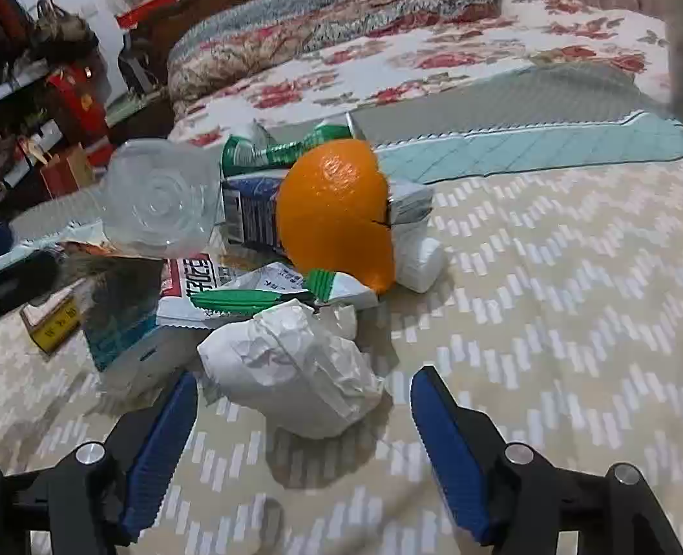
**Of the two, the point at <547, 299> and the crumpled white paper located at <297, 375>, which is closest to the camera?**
crumpled white paper located at <297, 375>

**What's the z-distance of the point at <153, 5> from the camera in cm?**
165.7

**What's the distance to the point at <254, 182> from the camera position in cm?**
22.5

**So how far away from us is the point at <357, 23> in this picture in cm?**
120.0

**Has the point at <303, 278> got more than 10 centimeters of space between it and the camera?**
Yes

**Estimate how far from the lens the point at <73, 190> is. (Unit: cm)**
139.6

